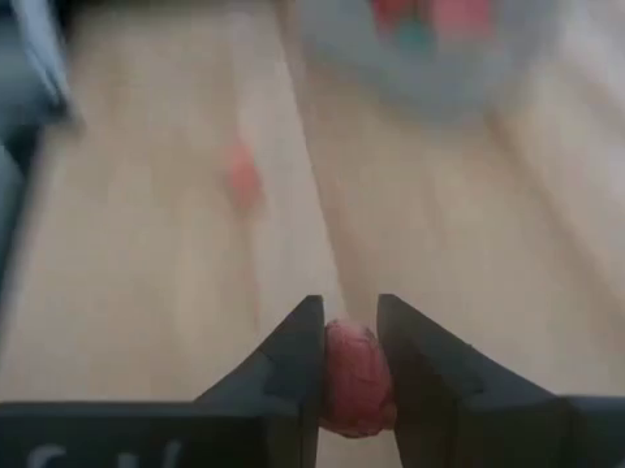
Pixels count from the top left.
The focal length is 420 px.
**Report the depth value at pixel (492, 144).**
Around 27.8 centimeters.

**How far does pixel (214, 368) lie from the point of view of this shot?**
Somewhere near 21.0 centimeters.

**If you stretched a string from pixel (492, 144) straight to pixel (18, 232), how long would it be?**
Straight line: 31.3 centimeters.

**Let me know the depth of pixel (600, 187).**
Maybe 25.2 centimeters.

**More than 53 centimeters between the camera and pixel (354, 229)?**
nope

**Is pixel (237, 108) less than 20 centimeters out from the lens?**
nope

